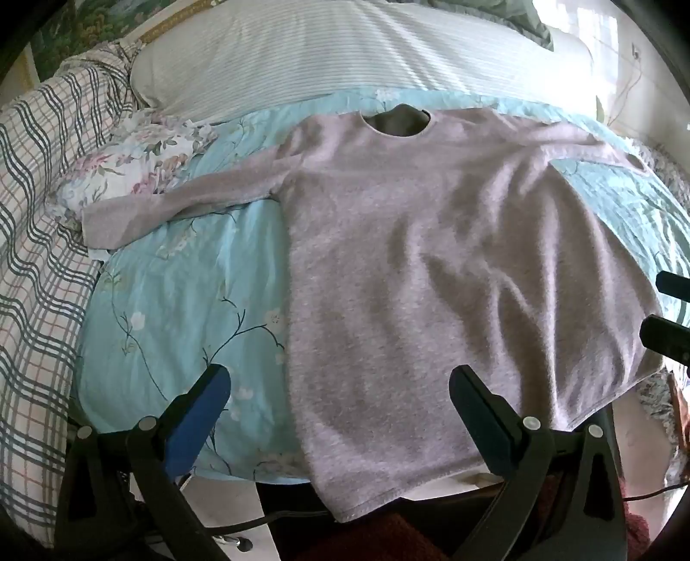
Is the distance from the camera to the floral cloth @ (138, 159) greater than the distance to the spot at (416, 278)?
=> Yes.
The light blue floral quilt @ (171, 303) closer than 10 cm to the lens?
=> No.
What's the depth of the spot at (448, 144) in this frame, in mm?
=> The depth is 370 mm.
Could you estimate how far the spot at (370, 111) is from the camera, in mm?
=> 471 mm from the camera.
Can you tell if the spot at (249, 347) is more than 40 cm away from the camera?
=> No.
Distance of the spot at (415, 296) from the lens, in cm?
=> Around 22.8 cm.
